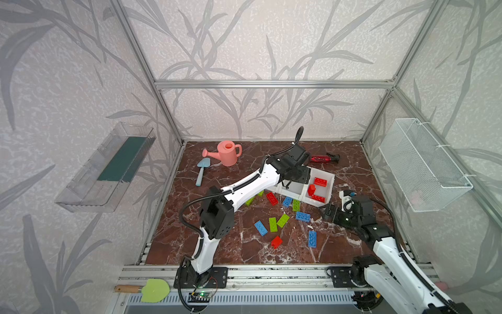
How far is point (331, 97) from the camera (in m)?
1.05
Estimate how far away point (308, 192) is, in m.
0.98
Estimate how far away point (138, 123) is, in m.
0.88
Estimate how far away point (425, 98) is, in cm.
81.5
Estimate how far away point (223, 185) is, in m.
1.02
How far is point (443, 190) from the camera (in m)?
0.61
